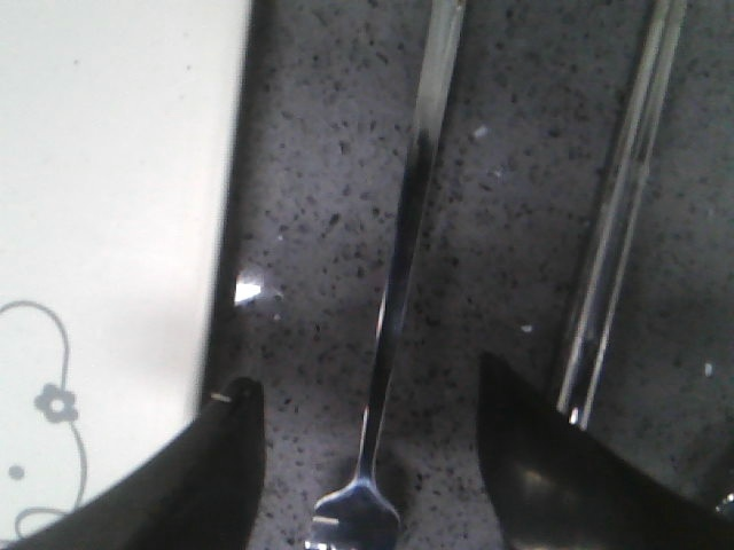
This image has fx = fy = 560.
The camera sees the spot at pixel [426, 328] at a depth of 0.156 m.
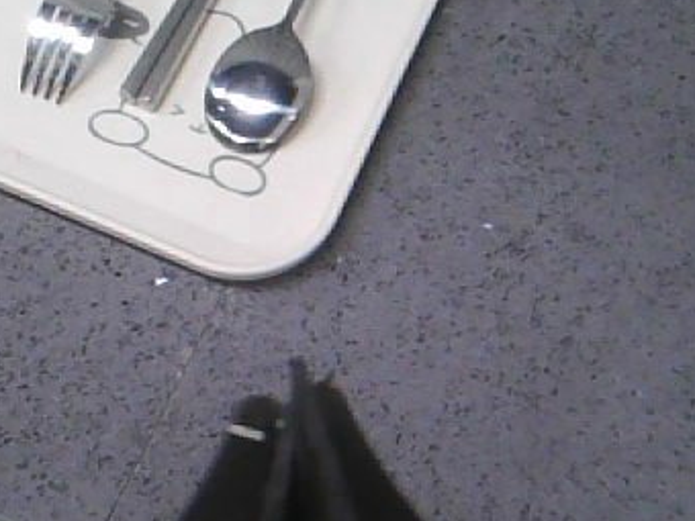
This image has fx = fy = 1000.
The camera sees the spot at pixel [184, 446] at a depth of 0.303 m.
